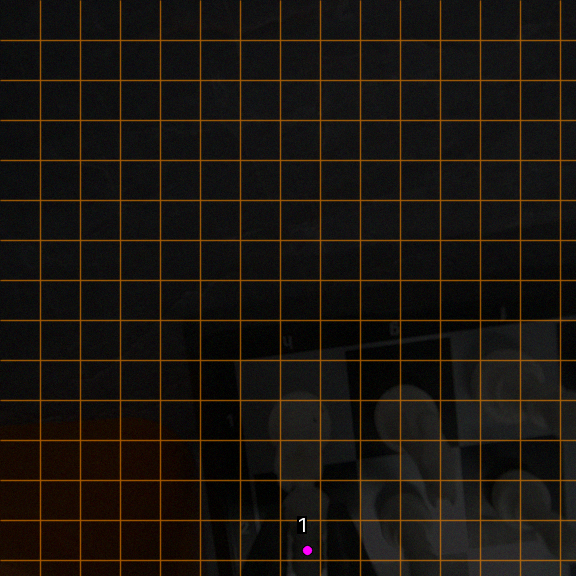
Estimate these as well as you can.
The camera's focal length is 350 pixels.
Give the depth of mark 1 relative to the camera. Looks like 8.6 centimetres.
